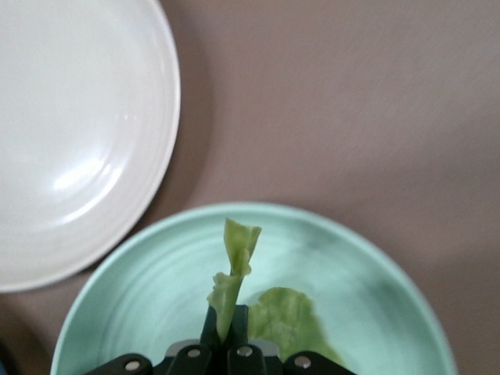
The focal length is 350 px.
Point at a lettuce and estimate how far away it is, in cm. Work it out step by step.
Position in the image: (235, 279)
Endpoints: (217, 329), (243, 224)
Size in the image = √((243 − 217)² + (329 − 224)²) = 108 px
True size ≈ 4.3 cm
Distance from the camera = focal length × true size / size in the image = 350 × 4.3 / 108 = 13.9 cm
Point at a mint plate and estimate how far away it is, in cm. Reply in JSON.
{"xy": [394, 293], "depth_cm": 16.6}
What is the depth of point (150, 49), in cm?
18.6
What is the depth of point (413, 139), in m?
0.19
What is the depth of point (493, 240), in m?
0.18
